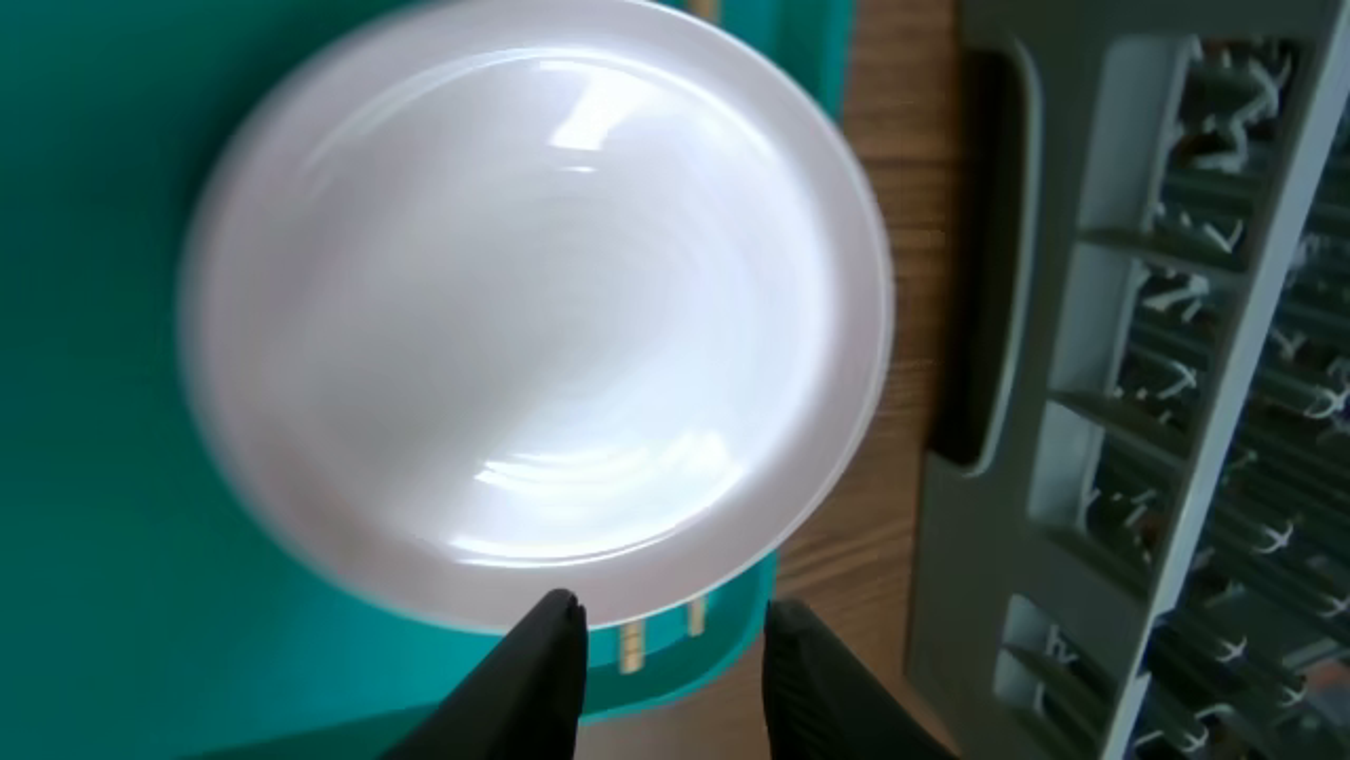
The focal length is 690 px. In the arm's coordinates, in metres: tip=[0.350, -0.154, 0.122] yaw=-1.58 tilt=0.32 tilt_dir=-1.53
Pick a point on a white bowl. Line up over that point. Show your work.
White bowl: at (536, 281)
Going straight down, the gripper lands at: (544, 326)
Gap right in the picture ≈ -0.001 m
Gap up in the picture ≈ 0.013 m
Picture right, in the arm's axes = (cos(yaw), sin(yaw)) = (cos(-1.58), sin(-1.58)) = (-0.009, -1.000)
Picture up, in the arm's axes = (-sin(yaw), cos(yaw)) = (1.000, -0.009)
Move = gap right × picture right + gap up × picture up = -0.001 × (-0.009, -1.000) + 0.013 × (1.000, -0.009) = (0.013, 0.001) m
New position = tip + move = (0.350, -0.154) + (0.013, 0.001) = (0.363, -0.153) m
Length of the move = √(0.013² + 0.001²) = 0.013 m
Lined up before moving (within 0.02 m)? 0.013 < 0.02, so yes
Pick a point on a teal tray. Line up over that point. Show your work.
Teal tray: at (184, 647)
Going straight down, the gripper lands at: (544, 326)
Gap right in the picture ≈ -0.121 m
Gap up in the picture ≈ -0.102 m
Picture right, in the arm's axes = (cos(yaw), sin(yaw)) = (cos(-1.58), sin(-1.58)) = (-0.009, -1.000)
Picture up, in the arm's axes = (-sin(yaw), cos(yaw)) = (1.000, -0.009)
Move = gap right × picture right + gap up × picture up = -0.121 × (-0.009, -1.000) + (-0.102) × (1.000, -0.009) = (-0.101, 0.122) m
New position = tip + move = (0.350, -0.154) + (-0.101, 0.122) = (0.249, -0.032) m
Length of the move = √((-0.101)² + 0.122²) = 0.158 m
Lined up before moving (within 0.02 m)? 0.158 ≥ 0.02, so no
